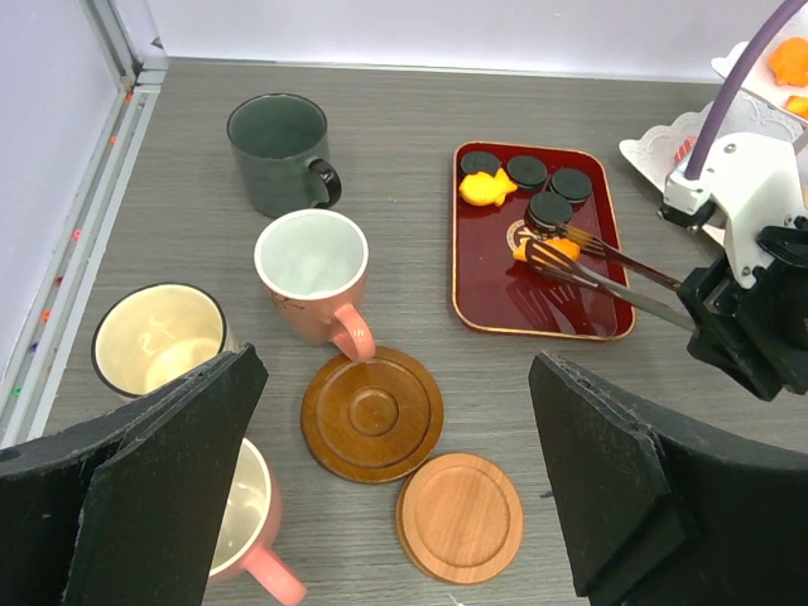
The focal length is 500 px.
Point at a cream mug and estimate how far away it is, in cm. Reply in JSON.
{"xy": [164, 328], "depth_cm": 37.7}
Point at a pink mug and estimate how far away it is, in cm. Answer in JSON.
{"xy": [312, 249], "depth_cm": 40.3}
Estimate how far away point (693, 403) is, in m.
0.427
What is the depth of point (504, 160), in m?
0.557
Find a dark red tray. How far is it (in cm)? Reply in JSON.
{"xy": [498, 296], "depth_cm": 46.7}
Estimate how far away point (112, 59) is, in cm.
61.7
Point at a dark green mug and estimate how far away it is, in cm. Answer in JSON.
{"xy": [275, 131], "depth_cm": 48.9}
